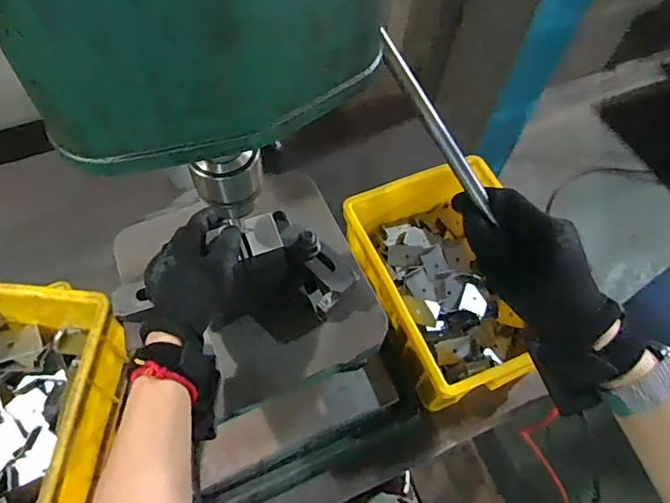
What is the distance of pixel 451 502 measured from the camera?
4.199 feet

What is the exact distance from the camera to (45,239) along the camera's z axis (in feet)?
3.143

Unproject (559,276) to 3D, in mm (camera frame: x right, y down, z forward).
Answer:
(152, 17, 350)

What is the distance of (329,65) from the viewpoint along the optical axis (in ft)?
0.776

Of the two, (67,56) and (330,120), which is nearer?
(67,56)

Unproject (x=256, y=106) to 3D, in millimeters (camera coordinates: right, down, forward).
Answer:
(-36, -66, 228)

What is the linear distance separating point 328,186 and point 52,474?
2.321ft

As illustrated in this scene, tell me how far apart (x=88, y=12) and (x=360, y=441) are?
66.5 cm

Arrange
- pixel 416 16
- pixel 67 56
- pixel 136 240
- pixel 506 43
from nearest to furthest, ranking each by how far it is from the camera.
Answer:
pixel 67 56 → pixel 136 240 → pixel 506 43 → pixel 416 16

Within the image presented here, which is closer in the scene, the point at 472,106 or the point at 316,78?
the point at 316,78

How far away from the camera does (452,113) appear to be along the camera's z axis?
1473 mm

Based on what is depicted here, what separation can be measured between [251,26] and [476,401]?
691mm

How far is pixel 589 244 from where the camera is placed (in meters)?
1.863

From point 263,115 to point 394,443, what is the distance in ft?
2.022

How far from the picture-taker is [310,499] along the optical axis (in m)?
0.727

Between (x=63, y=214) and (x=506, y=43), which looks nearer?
(x=63, y=214)

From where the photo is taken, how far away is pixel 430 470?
1.315 meters

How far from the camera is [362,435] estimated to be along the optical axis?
0.724m

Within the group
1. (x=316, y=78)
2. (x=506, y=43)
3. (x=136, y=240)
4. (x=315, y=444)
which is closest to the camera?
(x=316, y=78)

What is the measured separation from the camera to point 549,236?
35.0 cm

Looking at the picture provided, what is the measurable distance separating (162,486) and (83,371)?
0.270m

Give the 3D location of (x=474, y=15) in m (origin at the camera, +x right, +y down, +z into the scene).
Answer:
(0.349, -0.589, 1.246)

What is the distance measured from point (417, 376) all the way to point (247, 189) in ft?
1.612
